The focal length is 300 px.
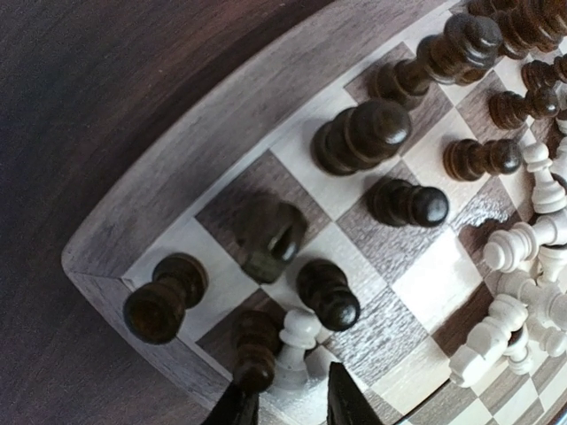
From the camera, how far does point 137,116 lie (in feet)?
0.341

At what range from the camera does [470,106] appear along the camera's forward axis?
9.2cm

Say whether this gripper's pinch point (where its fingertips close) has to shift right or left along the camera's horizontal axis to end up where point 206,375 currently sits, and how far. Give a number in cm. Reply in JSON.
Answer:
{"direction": "left", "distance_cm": 3.1}

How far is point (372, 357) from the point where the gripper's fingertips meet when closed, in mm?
29

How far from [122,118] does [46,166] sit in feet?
0.146

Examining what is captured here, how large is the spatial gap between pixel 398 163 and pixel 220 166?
5.6 centimetres

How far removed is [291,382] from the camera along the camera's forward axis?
8.5cm

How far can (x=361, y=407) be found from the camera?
0.211ft

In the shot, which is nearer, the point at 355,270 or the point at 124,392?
the point at 355,270

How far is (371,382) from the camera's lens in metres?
0.100

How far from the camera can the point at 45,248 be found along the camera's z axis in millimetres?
105

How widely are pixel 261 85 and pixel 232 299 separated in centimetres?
6.7

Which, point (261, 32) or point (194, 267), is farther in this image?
point (261, 32)

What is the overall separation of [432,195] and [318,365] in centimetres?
6.9

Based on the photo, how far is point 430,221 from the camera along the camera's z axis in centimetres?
6.7

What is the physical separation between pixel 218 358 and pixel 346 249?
57 mm

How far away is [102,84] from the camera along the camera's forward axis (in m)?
0.100

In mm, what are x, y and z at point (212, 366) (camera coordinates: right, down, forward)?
(-28, 50, 93)

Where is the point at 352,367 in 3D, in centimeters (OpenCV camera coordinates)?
(2.2, 5.3, 9.8)

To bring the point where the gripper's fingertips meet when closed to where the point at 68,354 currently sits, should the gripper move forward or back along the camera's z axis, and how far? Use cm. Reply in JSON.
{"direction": "forward", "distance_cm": 1.9}

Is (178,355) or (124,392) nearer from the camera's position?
(178,355)

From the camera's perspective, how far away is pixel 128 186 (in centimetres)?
8.3

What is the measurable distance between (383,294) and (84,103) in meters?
0.141

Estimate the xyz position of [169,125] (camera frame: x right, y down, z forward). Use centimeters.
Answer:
(-4.8, -3.8, 10.6)

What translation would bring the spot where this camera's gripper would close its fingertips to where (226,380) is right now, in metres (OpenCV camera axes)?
(-0.024, 0.003, 0.001)
